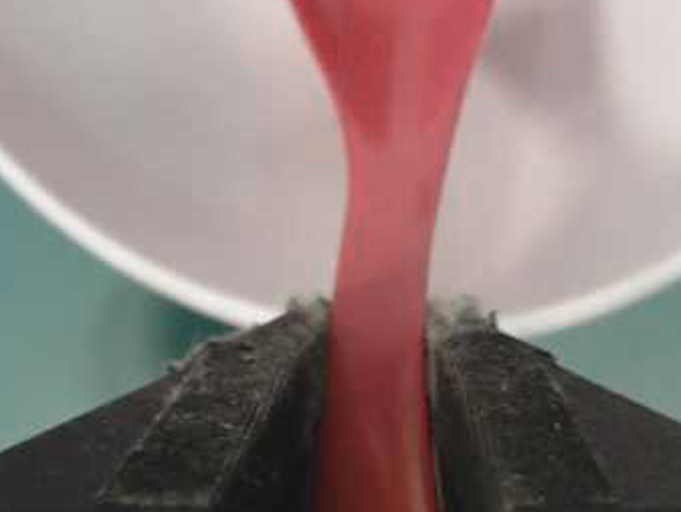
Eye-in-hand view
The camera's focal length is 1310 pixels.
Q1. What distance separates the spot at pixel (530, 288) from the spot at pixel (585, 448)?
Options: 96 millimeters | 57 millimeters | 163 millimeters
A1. 96 millimeters

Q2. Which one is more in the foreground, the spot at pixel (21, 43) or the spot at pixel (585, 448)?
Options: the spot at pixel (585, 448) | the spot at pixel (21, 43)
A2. the spot at pixel (585, 448)

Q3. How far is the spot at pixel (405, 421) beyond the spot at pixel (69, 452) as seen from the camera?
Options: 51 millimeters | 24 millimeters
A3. 51 millimeters

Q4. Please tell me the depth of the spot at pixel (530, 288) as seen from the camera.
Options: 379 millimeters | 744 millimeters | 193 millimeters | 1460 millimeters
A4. 193 millimeters

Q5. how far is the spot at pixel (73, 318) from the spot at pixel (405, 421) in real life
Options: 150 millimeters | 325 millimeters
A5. 150 millimeters

